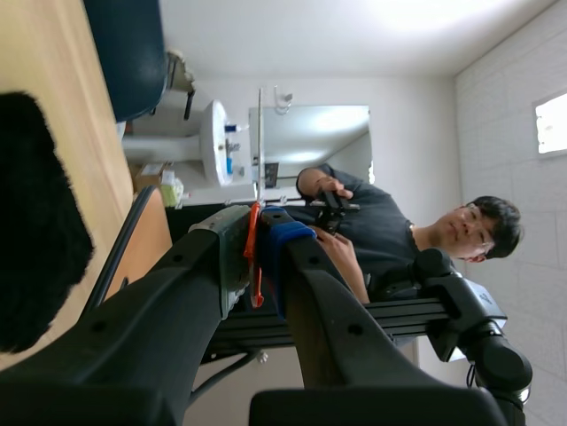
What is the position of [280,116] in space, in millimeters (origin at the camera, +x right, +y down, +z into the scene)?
(-66, -737, 2710)

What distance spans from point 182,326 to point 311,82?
2752mm

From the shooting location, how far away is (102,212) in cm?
46.4

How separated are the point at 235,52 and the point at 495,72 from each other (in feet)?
5.532

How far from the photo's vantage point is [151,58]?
53.3 centimetres

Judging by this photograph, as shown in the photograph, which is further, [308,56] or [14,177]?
[308,56]

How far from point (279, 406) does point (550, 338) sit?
239.9 cm

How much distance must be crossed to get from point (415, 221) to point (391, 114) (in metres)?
0.846

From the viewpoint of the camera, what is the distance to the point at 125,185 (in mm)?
547

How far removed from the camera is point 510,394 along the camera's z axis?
636mm

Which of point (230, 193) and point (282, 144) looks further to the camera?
point (282, 144)

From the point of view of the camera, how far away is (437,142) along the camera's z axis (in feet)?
8.721

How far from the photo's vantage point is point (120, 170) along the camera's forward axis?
20.83 inches

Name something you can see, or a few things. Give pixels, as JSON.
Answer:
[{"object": "thin red rod", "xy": [256, 284]}]

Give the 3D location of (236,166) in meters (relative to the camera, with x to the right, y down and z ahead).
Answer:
(-0.385, -0.331, 2.578)

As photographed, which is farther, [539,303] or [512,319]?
[512,319]

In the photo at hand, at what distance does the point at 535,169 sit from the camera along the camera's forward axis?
1.913m

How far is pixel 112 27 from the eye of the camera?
0.478 m
